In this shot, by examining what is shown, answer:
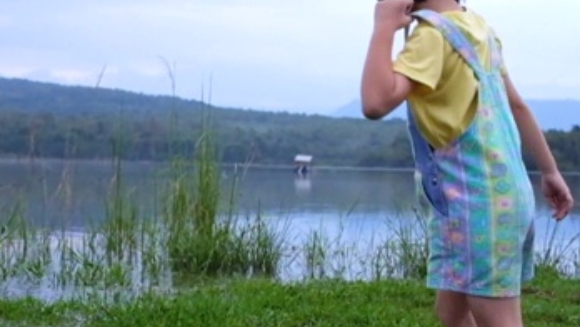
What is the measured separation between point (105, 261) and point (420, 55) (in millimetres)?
6348

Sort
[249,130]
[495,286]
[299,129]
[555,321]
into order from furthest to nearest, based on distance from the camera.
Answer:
[299,129]
[249,130]
[555,321]
[495,286]

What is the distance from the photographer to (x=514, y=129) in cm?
315

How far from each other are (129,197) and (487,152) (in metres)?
7.26

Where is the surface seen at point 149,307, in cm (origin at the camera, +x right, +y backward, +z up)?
(-73, -579, -75)

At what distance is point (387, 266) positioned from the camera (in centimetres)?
965

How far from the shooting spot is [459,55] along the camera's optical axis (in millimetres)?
3054

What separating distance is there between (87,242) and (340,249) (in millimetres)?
2573

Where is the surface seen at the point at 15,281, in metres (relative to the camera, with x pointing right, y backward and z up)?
(-1.96, -7.96, -0.84)

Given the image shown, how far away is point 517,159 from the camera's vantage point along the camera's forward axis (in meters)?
3.12

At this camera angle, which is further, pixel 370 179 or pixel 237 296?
pixel 370 179

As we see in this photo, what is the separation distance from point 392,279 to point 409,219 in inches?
91.5

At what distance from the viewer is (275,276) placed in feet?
29.9

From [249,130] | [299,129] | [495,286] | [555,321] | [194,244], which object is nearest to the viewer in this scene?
[495,286]

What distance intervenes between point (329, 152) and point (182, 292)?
30467 mm

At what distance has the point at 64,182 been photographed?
35.0ft

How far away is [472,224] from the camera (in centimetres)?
300

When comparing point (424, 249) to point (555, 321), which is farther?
point (424, 249)

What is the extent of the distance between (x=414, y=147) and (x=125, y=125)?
7481 mm

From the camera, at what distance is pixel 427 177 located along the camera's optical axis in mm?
3115

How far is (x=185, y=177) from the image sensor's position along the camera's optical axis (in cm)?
954

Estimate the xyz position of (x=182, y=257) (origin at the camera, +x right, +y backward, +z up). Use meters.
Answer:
(-0.88, -9.11, -0.77)

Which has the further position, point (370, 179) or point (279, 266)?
point (370, 179)
